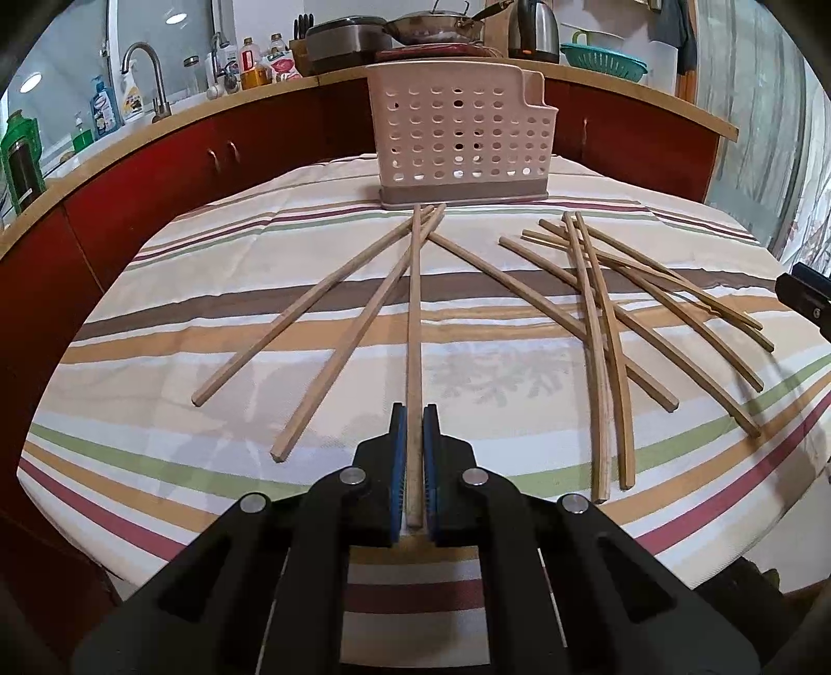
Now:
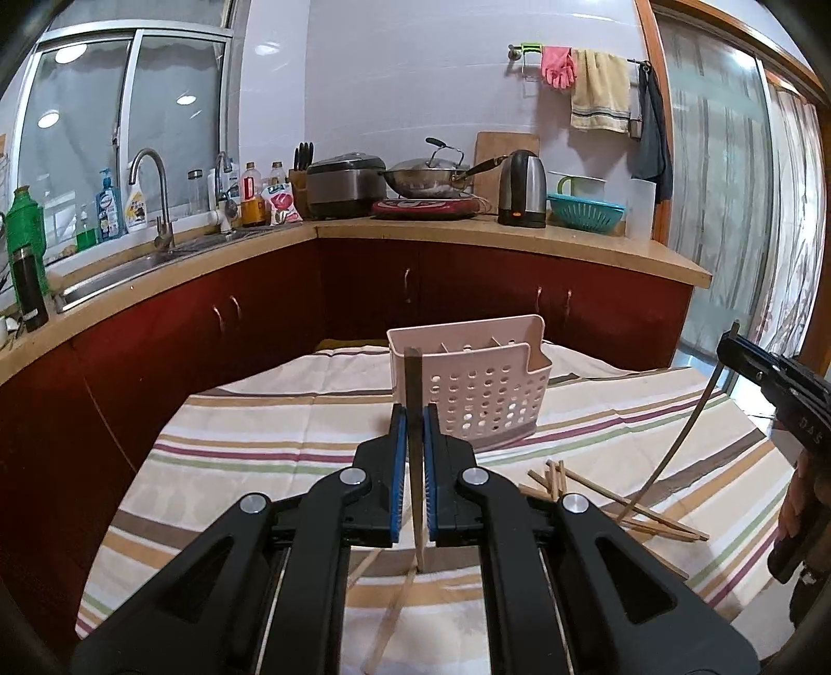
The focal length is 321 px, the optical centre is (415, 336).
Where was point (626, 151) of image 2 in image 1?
[646, 22]
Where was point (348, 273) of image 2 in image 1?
[352, 115]
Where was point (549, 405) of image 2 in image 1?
[562, 183]
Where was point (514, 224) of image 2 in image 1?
[524, 58]
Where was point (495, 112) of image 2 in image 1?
out of view
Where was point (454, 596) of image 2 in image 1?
[433, 336]
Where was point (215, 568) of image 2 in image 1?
on the gripper
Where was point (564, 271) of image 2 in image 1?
[578, 98]
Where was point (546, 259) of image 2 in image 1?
[558, 84]
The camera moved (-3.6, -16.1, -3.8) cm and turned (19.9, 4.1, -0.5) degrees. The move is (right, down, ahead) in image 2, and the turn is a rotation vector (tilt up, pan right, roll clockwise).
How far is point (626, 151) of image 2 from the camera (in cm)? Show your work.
Same point in image 1: (646, 22)
Lens distortion: too large to triangulate
Depth ~ 87.7 cm
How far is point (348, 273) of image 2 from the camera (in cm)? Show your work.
Same point in image 1: (352, 115)
Lens distortion: too large to triangulate
Depth ~ 96.5 cm
